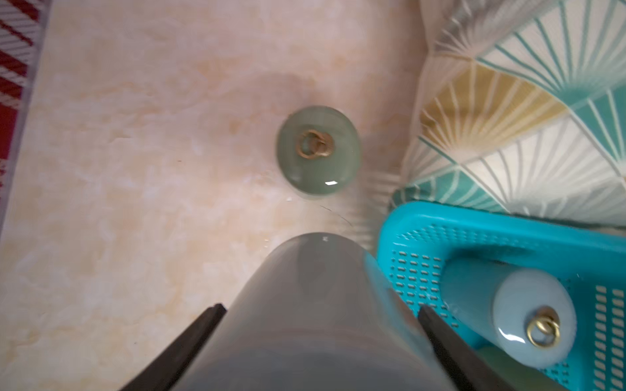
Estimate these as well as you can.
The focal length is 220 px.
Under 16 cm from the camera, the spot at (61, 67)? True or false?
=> false
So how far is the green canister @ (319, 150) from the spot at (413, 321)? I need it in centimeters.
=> ~14.0 cm
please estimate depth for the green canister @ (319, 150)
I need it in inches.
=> ~7.6 in
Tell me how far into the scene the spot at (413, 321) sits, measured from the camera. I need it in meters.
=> ~0.083 m
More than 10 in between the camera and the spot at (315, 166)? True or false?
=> false
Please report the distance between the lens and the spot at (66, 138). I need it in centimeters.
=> ~27.2 cm
